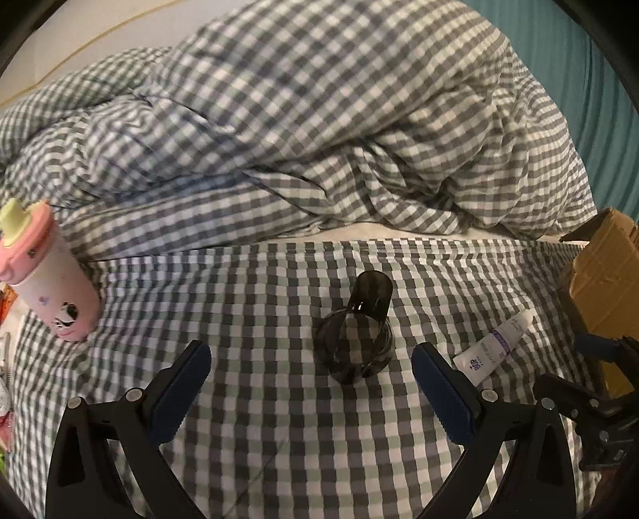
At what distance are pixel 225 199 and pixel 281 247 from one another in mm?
74

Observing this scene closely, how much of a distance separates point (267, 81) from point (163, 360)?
0.795 feet

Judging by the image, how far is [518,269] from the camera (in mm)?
235

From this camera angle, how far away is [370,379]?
0.17 m

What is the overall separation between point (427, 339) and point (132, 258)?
1.017 ft

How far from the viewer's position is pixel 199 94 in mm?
144

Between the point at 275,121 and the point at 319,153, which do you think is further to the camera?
the point at 319,153

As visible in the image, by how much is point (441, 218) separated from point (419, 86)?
15.9cm

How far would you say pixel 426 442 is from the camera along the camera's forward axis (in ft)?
0.42

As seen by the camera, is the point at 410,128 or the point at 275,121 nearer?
the point at 275,121

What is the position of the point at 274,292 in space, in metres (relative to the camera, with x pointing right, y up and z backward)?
(-0.031, -0.016, -0.213)

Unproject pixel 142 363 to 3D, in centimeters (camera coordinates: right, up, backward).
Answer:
(-14.0, -7.5, -16.1)

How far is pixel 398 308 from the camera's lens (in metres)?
0.20

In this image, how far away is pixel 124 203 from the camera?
20.7cm

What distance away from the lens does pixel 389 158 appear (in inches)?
9.38

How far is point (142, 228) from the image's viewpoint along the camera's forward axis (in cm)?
21.0

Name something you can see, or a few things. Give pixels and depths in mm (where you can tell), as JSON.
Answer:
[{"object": "dark see-through cup", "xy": [356, 331]}, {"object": "box", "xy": [603, 288]}, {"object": "bunched checked duvet", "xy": [300, 120], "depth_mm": 185}, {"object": "purple band", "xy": [495, 345]}]

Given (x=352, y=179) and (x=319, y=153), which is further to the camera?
(x=352, y=179)
